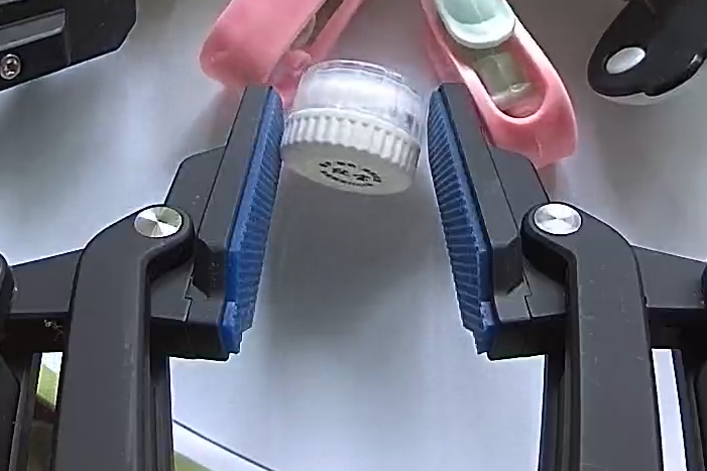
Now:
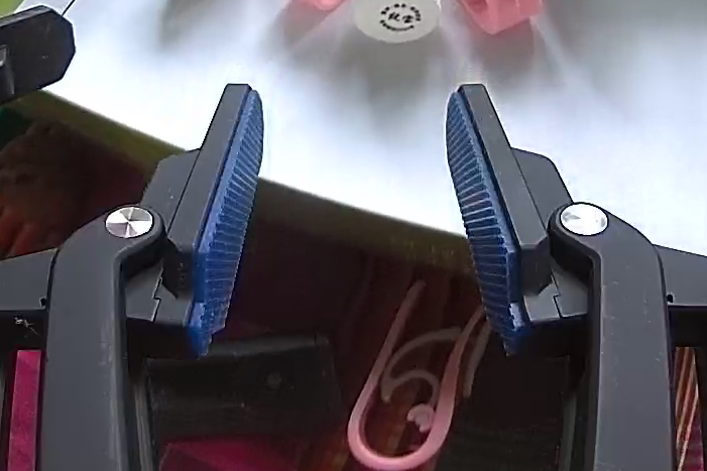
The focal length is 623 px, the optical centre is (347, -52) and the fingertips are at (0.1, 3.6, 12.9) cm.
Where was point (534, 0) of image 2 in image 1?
[567, 141]
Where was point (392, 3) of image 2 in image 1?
[335, 160]
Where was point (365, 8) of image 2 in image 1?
[299, 157]
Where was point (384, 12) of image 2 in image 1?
[325, 165]
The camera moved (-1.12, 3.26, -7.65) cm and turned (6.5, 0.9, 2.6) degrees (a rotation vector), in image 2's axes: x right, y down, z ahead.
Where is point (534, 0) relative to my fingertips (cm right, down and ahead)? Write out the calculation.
Same point in image 1: (567, 141)
Lens distortion: large, but it mostly cancels out here
Without the rotation = (567, 141) rotated by (-6.5, -0.9, -2.6) degrees = (576, 210)
Disparity in y = 210 - 0 = 210 px
Pixels from centre = 210 - (-52) = 262 px
Depth = (focal length * move down - pixels from centre * move ahead) / disparity = (623 * 3.26 - 262 * (-7.65)) / 210 = (2030.98 - (-2004.3)) / 210 = 4035.28 / 210 = 19.2 cm
Right of the camera: about 5.9 cm
Down from the camera: about 1.7 cm
Offset = (right, down, depth) - fingertips = (5.9, 1.7, 19.2) - (0.1, 3.6, 12.9) = (5.8, -1.9, 6.3) cm
Between the fingers? no
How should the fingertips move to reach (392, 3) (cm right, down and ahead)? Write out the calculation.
Same point in image 1: (335, 160)
Lens distortion: small
Without the rotation = (335, 160) rotated by (-6.5, -0.9, -2.6) degrees = (336, 243)
Disparity in y = 243 - 3 = 240 px
Pixels from centre = 243 - (-52) = 295 px
Depth = (focal length * move down - pixels from centre * move ahead) / disparity = (623 * 3.26 - 295 * (-7.65)) / 240 = (2030.98 - (-2256.75)) / 240 = 4287.73 / 240 = 17.9 cm
Right of the camera = (x - centre x) * depth / focal length = (392 - 347) * 17.9 / 623 = 1.3 cm
Down from the camera = (y - centre y) * depth / focal length = (3 - (-52)) * 17.9 / 623 = 1.6 cm
Offset = (right, down, depth) - fingertips = (1.3, 1.6, 17.9) - (0.1, 3.6, 12.9) = (1.2, -2.0, 5.0) cm
Between the fingers? no
